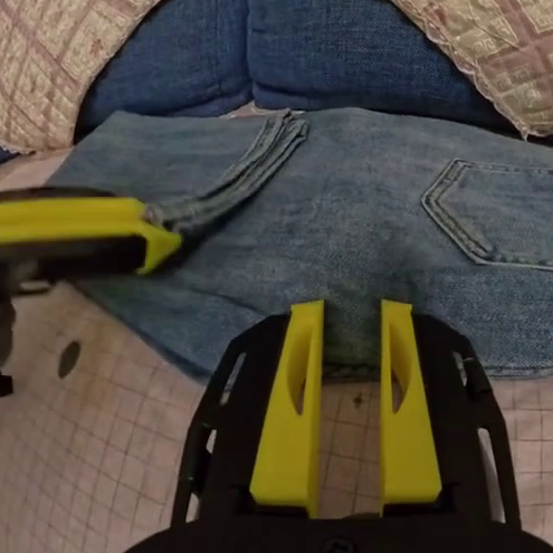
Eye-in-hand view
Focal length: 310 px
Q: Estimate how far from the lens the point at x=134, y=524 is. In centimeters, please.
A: 18.7 centimeters
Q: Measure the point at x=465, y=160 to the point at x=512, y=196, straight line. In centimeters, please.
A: 8.2 centimeters
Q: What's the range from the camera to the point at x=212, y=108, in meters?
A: 0.611 meters
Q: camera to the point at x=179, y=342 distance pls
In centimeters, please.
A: 25.7 centimeters
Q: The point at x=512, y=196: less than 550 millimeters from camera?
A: Yep
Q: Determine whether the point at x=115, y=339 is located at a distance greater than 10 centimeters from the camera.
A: Yep
